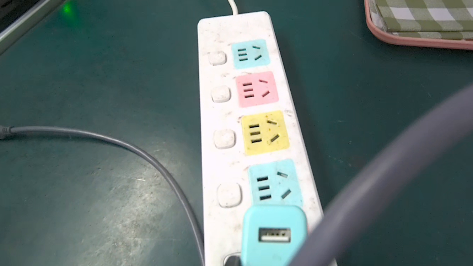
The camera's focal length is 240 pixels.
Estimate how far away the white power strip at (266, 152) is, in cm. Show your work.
Physical size ≈ 7.7 cm
Endpoints: (201, 155), (306, 151)
Apparent size = √((306 − 201)² + (155 − 151)²) = 105 px
Distance = focal length × physical size / apparent size = 240 × 7.7 / 105 = 17.6 cm
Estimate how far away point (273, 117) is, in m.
0.188
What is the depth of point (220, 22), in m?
0.249
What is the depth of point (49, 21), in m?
0.313
